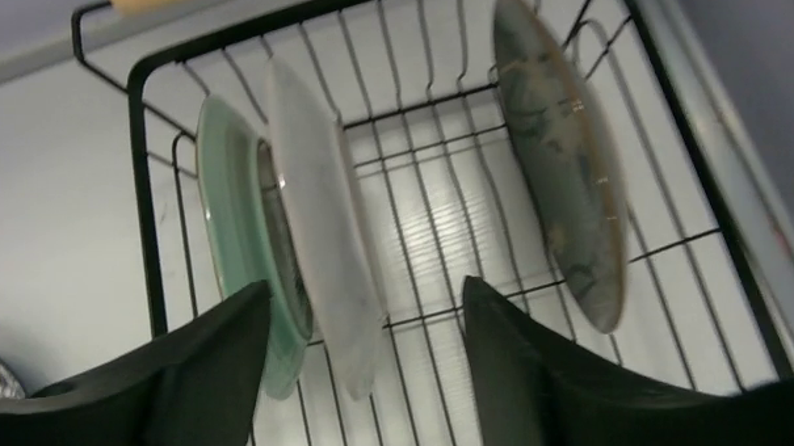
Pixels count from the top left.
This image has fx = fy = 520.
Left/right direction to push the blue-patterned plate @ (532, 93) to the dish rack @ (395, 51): left.
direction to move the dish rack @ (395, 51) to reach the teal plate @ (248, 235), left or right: left
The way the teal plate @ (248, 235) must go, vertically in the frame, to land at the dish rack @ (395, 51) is up.
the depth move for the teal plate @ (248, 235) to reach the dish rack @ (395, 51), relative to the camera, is farther
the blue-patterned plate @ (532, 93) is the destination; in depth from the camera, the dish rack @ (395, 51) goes closer
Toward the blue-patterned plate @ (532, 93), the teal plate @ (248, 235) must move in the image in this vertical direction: up.
